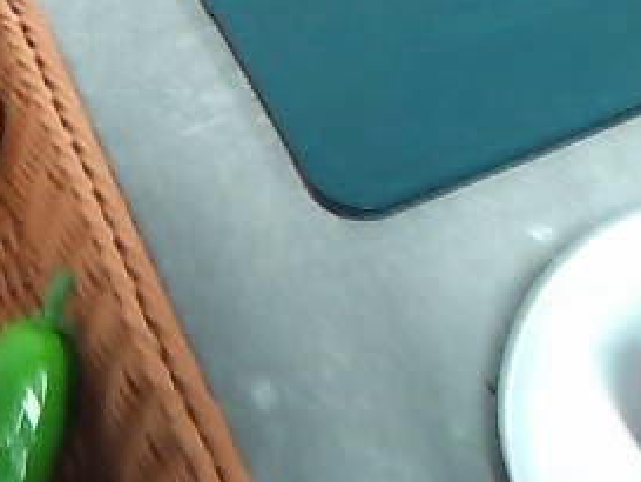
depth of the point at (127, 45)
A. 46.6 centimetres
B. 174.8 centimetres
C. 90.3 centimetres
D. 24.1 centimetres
A
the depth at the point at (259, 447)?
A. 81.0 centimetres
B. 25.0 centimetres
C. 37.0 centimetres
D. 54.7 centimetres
C
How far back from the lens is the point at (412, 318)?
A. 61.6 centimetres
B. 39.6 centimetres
B
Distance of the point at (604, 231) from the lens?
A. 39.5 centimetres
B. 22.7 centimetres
A
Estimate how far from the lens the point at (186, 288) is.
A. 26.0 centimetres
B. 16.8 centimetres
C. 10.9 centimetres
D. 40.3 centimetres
D
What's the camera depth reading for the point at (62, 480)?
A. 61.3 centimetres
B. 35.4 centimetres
B
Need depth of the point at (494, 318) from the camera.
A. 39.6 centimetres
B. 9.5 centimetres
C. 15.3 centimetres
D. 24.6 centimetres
A
